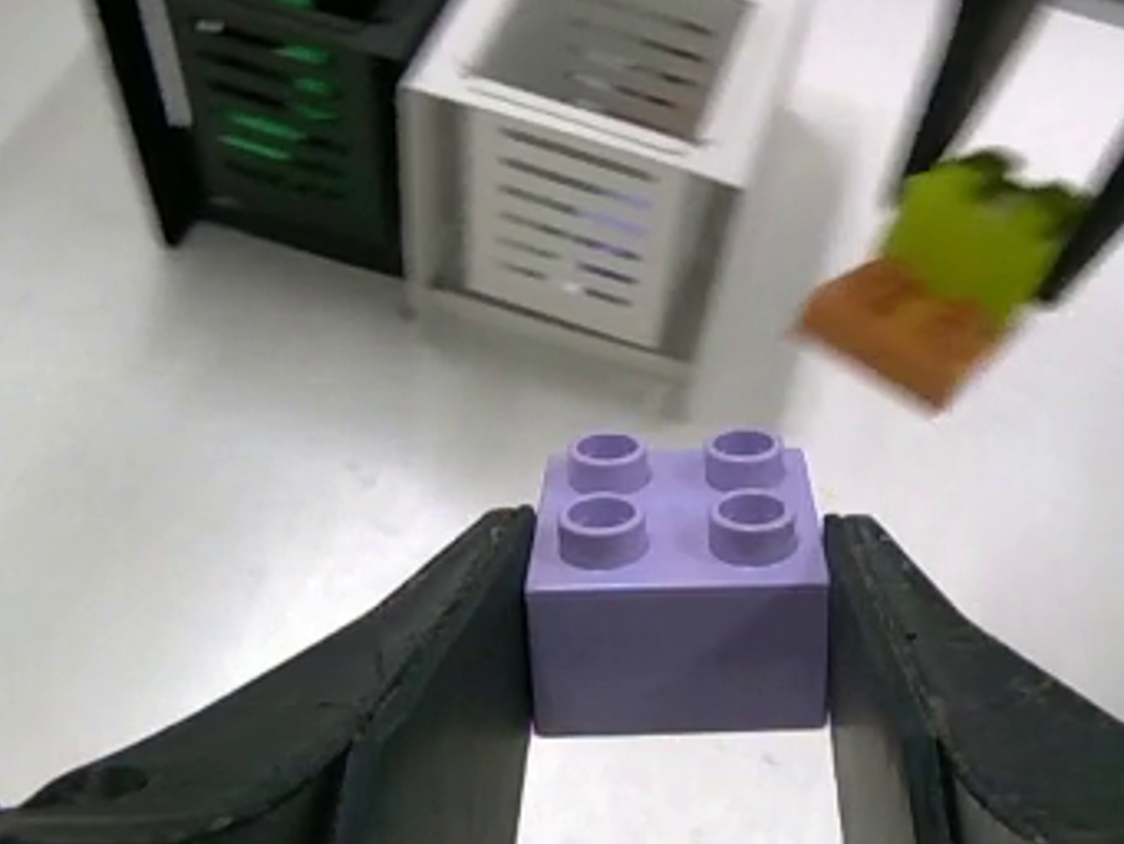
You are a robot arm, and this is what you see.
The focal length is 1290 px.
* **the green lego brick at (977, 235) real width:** 31 millimeters
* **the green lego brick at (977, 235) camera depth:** 251 millimeters
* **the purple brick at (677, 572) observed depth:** 133 millimeters
